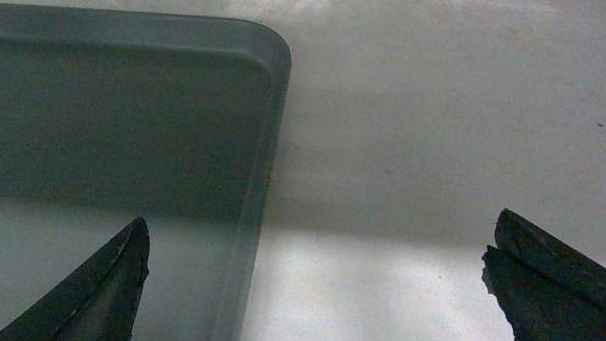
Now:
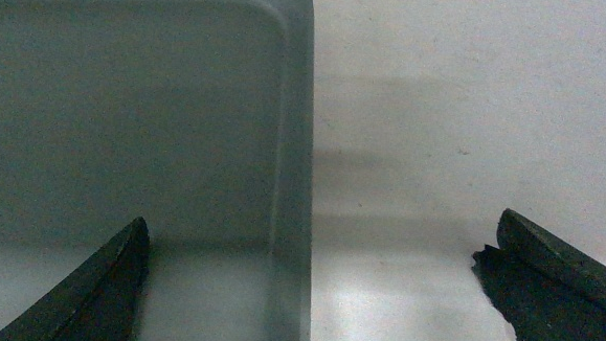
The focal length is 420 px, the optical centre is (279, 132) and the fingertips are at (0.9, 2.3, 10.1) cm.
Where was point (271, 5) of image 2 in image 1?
[264, 61]
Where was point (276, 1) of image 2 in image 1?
[267, 58]
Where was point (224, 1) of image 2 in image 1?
[230, 56]
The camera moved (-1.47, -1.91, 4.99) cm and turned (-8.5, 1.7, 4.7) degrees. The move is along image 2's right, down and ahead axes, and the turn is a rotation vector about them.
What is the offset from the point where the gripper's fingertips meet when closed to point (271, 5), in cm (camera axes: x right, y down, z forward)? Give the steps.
Same point in image 1: (264, 61)
Lens distortion: small
With the camera's turn undone = (264, 61) rotated by (8.5, -1.7, -4.7) degrees = (242, -3)
Disparity in x = 242 - 271 = -29 px
Pixels from centre = 242 - 279 = -37 px
Depth = (focal length * move right - pixels from centre * move ahead) / disparity = (420 * (-1.47) - (-37) * 4.99) / (-29) = (-617.4 - (-184.63)) / (-29) = -432.77 / (-29) = 14.9 cm
Right of the camera = (x - centre x) * depth / focal length = (271 - 279) * 14.9 / 420 = -0.3 cm
Down from the camera = (y - centre y) * depth / focal length = (5 - 132) * 14.9 / 420 = -4.5 cm
Offset = (right, down, depth) - fingertips = (-0.3, -4.5, 14.9) - (0.9, 2.3, 10.1) = (-1.2, -6.8, 4.8) cm
Between the fingers? no
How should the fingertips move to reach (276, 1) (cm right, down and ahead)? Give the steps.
Same point in image 1: (267, 58)
Lens distortion: small
With the camera's turn undone = (267, 58) rotated by (8.5, -1.7, -4.7) degrees = (245, -7)
Disparity in x = 245 - 276 = -31 px
Pixels from centre = 245 - 279 = -34 px
Depth = (focal length * move right - pixels from centre * move ahead) / disparity = (420 * (-1.47) - (-34) * 4.99) / (-31) = (-617.4 - (-169.66)) / (-31) = -447.74 / (-31) = 14.4 cm
Right of the camera = (x - centre x) * depth / focal length = (276 - 279) * 14.4 / 420 = -0.1 cm
Down from the camera = (y - centre y) * depth / focal length = (1 - 132) * 14.4 / 420 = -4.5 cm
Offset = (right, down, depth) - fingertips = (-0.1, -4.5, 14.4) - (0.9, 2.3, 10.1) = (-1.0, -6.8, 4.3) cm
Between the fingers? no
